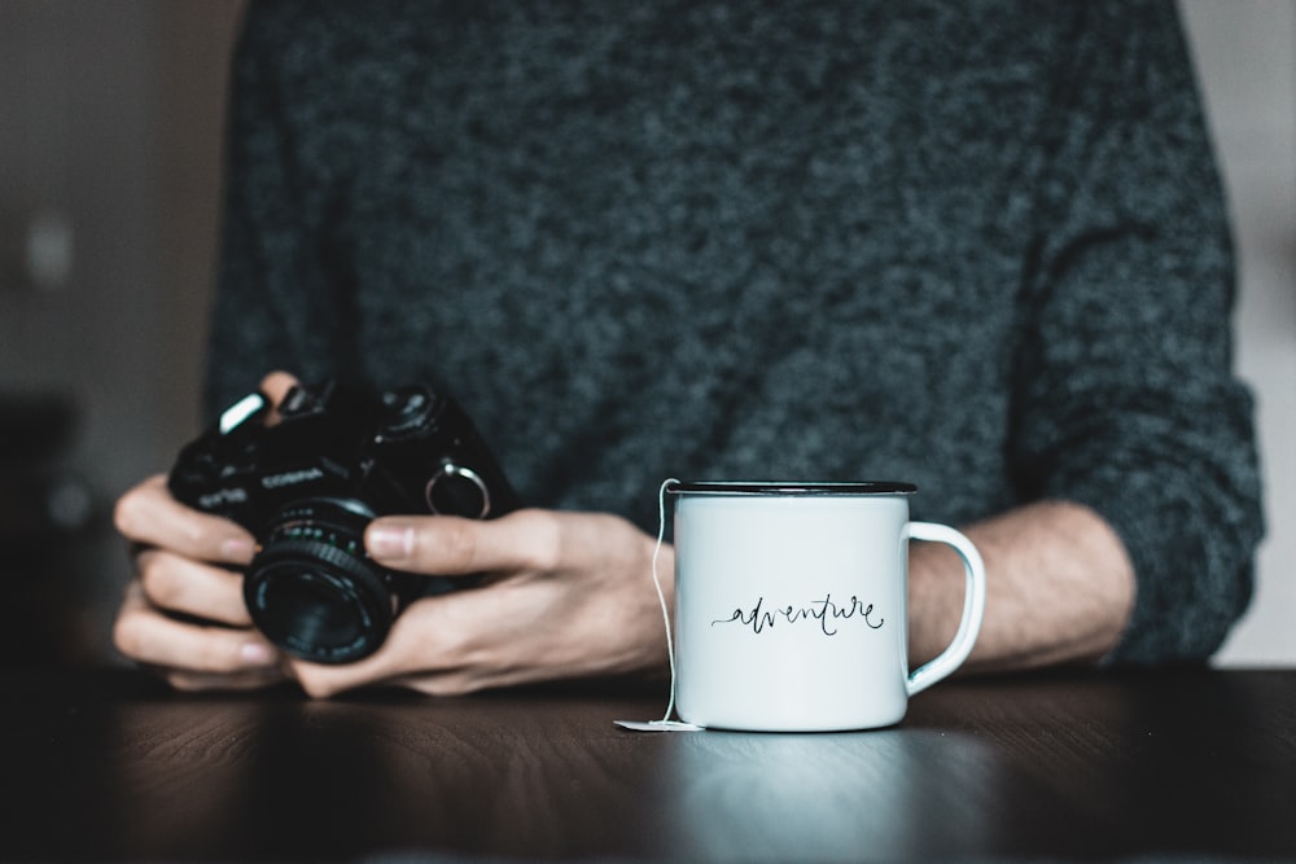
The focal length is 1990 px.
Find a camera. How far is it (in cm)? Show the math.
Location: (335, 503)
Edges: (244, 573), (477, 433)
Apparent size = √((477 - 244)² + (573 - 433)²) = 272 px
Actual size ≈ 11.2 cm
Distance = focal length · actual size / apparent size = 1990 · 11.2 / 272 = 81.9 cm
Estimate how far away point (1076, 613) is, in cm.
93.3
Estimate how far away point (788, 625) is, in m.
0.714
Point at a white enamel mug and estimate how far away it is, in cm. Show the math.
Location: (802, 604)
Edges: (675, 601), (984, 609)
Apparent size = √((984 - 675)² + (609 - 601)²) = 309 px
Actual size ≈ 11.2 cm
Distance = focal length · actual size / apparent size = 1990 · 11.2 / 309 = 72.1 cm
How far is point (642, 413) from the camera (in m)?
1.161
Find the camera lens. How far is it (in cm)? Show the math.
Location: (319, 584)
Edges: (300, 503), (338, 662)
Apparent size = √((338 - 300)² + (662 - 503)²) = 163 px
Actual size ≈ 6.7 cm
Distance = focal length · actual size / apparent size = 1990 · 6.7 / 163 = 81.8 cm
